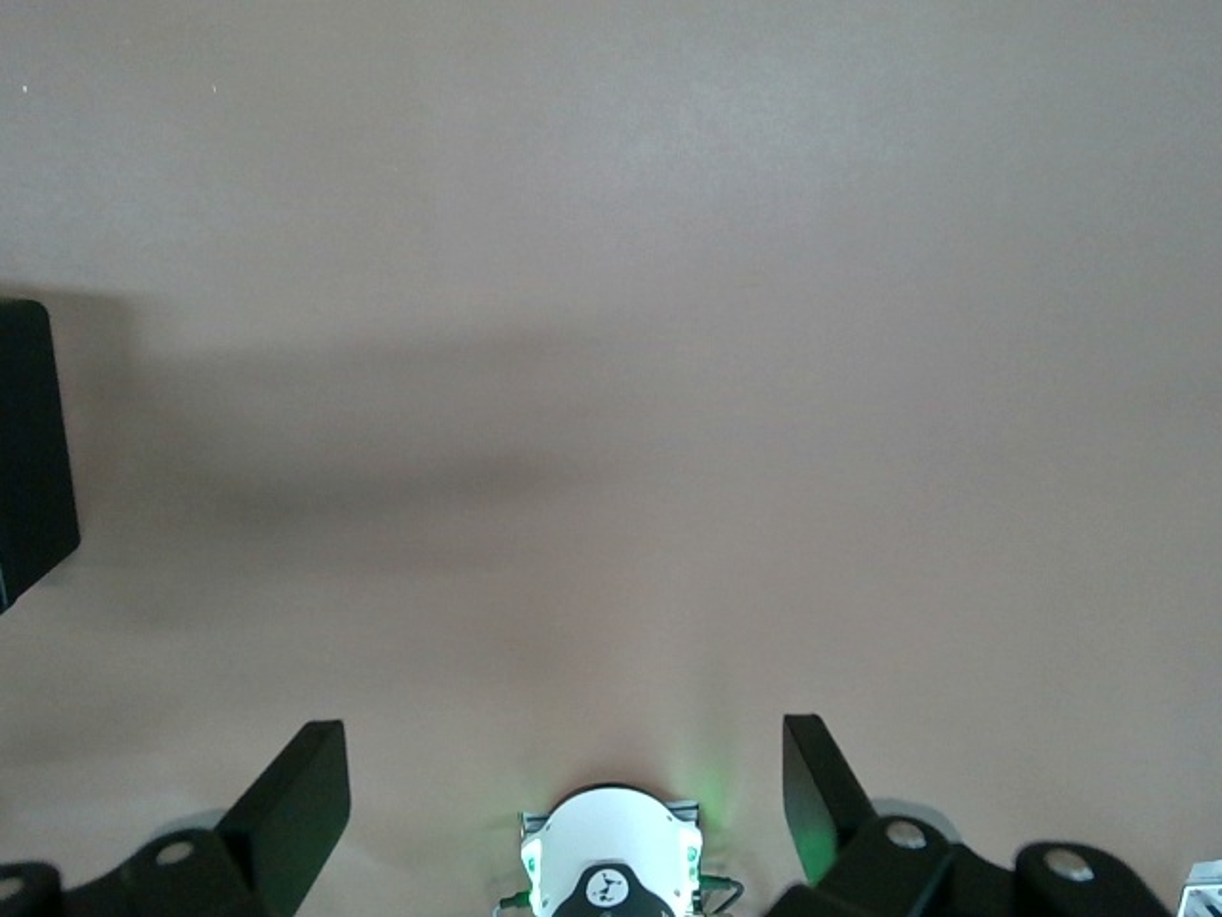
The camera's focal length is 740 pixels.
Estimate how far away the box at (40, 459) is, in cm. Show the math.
True size ≈ 22.3 cm
Edges: (40, 302), (40, 579)
Size in pixels = 579 − 302 = 277 px
Depth = focal length × true size / size in pixels = 740 × 22.3 / 277 = 59.6 cm
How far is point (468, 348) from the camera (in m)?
0.609
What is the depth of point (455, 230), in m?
0.579
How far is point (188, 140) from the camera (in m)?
0.556
